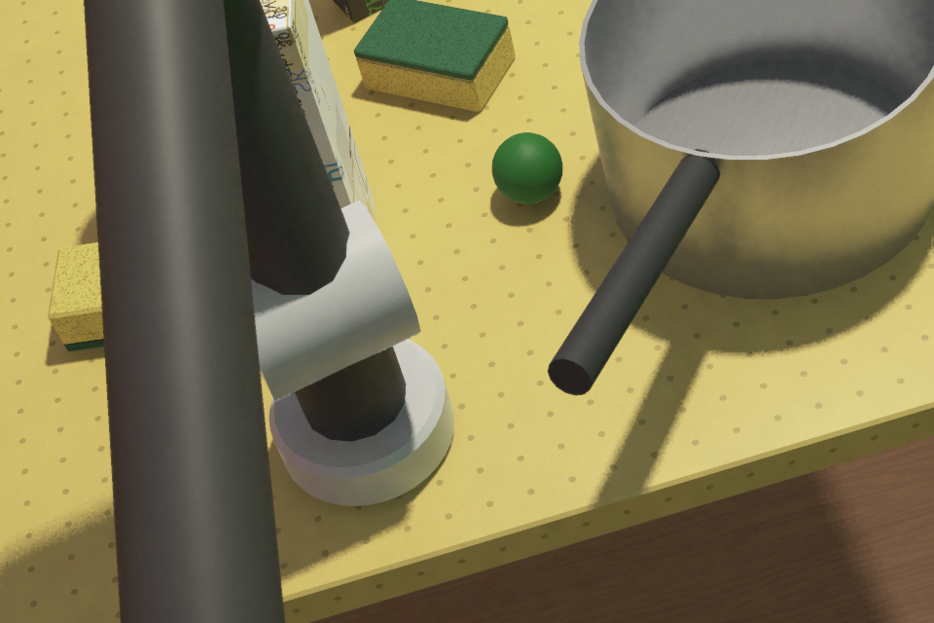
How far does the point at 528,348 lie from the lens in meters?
0.984

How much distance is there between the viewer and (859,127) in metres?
1.040

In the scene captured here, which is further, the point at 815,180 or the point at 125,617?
the point at 815,180

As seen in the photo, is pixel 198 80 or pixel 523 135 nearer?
pixel 198 80

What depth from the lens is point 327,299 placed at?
2.759 feet

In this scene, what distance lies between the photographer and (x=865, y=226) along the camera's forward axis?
0.940 metres

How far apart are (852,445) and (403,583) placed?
24.9 centimetres

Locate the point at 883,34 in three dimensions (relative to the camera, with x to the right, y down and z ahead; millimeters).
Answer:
(246, -164, 1028)

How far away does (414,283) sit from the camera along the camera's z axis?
1.031 meters

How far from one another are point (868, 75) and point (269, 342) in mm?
438

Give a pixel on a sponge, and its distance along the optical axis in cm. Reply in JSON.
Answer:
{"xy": [435, 53], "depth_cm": 110.6}

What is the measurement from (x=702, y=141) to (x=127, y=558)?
558 mm

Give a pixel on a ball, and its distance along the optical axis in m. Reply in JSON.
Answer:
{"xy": [526, 167], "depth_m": 1.023}

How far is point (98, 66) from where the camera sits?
68.2 centimetres

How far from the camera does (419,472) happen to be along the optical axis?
928 millimetres

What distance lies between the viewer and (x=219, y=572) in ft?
1.931

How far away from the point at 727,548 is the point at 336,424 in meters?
1.102

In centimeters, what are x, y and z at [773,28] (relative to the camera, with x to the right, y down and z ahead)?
(18.9, -17.4, 107.0)

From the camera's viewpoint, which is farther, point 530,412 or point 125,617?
point 530,412
